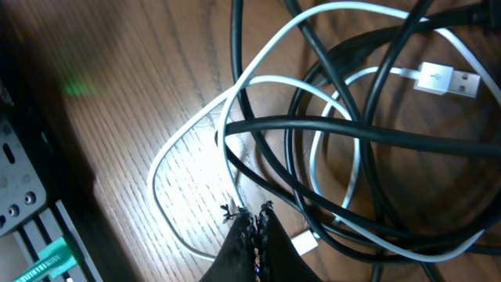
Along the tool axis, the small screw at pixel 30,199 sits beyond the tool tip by 2.6 inches.
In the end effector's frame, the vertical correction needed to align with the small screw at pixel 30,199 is 1.4 inches down.
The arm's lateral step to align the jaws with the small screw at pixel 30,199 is 5.8 inches left.
